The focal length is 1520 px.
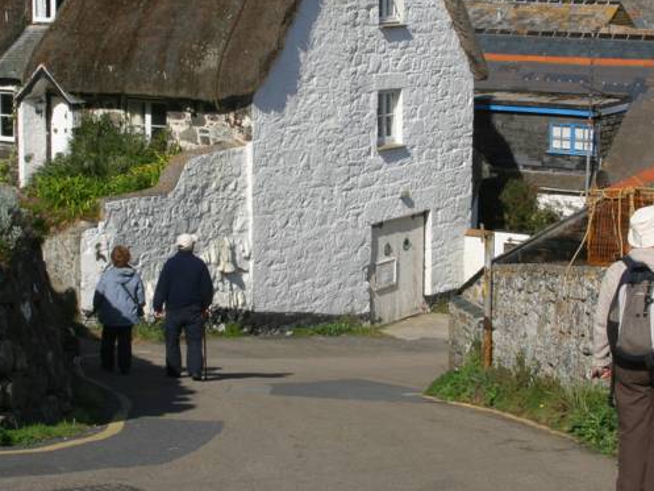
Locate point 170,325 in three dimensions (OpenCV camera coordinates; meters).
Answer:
(-1.63, 0.84, 15.87)

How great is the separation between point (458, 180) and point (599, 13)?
56.5ft

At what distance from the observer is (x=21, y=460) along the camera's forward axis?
32.5 ft

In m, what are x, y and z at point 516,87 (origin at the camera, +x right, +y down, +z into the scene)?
(4.14, -3.45, 33.14)

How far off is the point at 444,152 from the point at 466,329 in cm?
1187

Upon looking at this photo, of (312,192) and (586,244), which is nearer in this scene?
(586,244)

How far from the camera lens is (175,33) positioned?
78.0 feet

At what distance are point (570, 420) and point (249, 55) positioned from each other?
12.8 meters

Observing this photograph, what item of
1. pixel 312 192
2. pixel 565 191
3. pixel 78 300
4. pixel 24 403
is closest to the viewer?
pixel 24 403

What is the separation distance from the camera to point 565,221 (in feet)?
66.4

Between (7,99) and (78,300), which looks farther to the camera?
(7,99)

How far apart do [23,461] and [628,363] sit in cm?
399

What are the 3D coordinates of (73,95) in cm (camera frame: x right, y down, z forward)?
(-414, -244, 2460)

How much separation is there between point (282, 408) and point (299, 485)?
4.55 metres

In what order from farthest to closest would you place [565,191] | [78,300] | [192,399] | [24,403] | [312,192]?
[565,191], [312,192], [78,300], [192,399], [24,403]

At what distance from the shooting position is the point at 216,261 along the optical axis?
2355 cm

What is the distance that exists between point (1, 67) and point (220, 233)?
530cm

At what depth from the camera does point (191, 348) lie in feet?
52.5

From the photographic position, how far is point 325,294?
25.7 metres

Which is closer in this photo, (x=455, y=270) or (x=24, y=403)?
(x=24, y=403)

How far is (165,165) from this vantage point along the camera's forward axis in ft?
77.3

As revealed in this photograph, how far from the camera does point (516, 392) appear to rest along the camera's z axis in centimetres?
1368

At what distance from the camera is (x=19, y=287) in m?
12.2
